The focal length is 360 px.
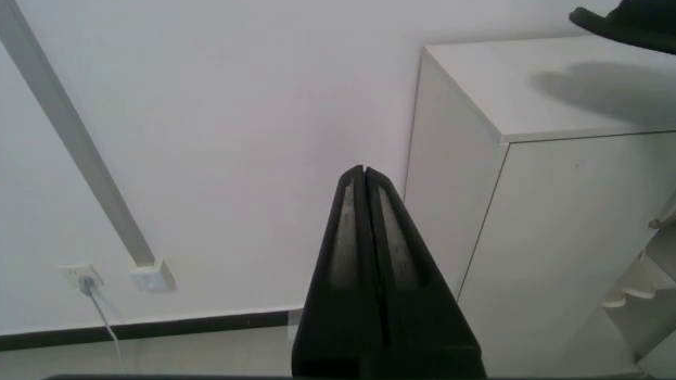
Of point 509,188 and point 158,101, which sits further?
point 158,101

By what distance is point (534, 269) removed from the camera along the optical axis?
1.449ft

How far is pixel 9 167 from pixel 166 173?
0.849ft

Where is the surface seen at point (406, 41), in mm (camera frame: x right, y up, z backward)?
(100, 218, -530)

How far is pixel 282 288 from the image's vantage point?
875 millimetres

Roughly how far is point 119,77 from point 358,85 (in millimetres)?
355

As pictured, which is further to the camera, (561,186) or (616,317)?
(616,317)

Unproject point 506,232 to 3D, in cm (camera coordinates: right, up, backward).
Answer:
(18.0, -4.6, -38.4)

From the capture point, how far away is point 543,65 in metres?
0.426

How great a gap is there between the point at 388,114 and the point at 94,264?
69.6 cm

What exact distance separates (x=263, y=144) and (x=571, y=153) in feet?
1.471

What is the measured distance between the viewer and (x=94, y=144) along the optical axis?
58.5 cm

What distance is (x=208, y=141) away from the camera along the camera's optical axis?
1.965 ft

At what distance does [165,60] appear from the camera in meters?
0.511

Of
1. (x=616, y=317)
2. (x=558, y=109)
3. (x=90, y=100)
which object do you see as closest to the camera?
(x=558, y=109)

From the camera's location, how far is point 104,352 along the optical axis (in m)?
0.917

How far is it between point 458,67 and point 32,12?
21.84 inches

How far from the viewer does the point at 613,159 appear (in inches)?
13.30

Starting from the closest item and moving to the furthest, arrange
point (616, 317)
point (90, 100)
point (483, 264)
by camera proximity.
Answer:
point (483, 264)
point (90, 100)
point (616, 317)

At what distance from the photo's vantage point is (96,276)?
0.790 meters

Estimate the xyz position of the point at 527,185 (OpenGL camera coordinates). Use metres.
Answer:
(0.181, 0.005, -0.343)

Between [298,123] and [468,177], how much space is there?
302mm

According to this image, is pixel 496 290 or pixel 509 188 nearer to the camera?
pixel 509 188
